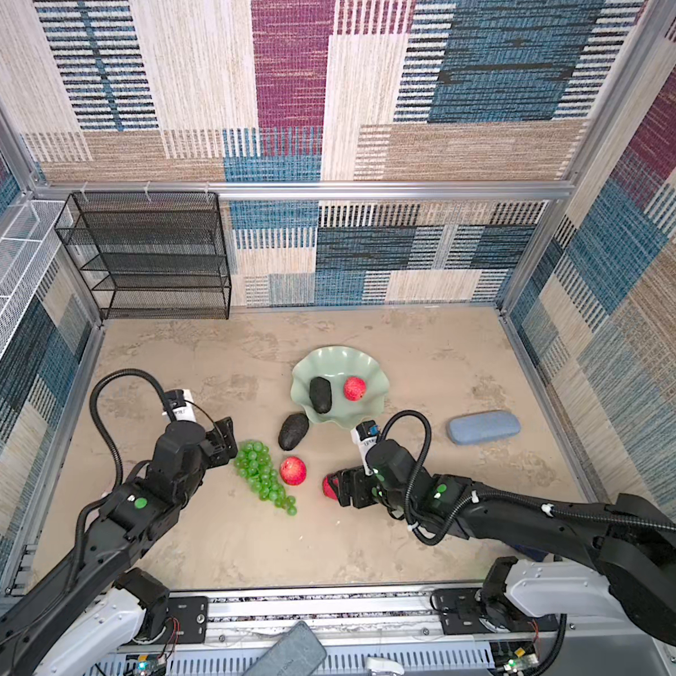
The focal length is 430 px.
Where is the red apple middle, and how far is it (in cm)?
(293, 470), 87.6 cm
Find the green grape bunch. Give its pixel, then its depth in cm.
(252, 460), 88.7 cm
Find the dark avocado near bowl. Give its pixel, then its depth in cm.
(294, 427), 93.3 cm
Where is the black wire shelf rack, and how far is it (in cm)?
(139, 255), 112.4 cm
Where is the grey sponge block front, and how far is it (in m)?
(298, 653), 0.692 m
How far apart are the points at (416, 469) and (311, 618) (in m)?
0.346
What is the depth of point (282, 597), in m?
0.784
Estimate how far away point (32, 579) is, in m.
0.798
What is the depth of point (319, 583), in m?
0.798
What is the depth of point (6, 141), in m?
0.852
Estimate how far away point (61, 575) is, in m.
0.473
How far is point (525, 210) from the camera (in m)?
1.047
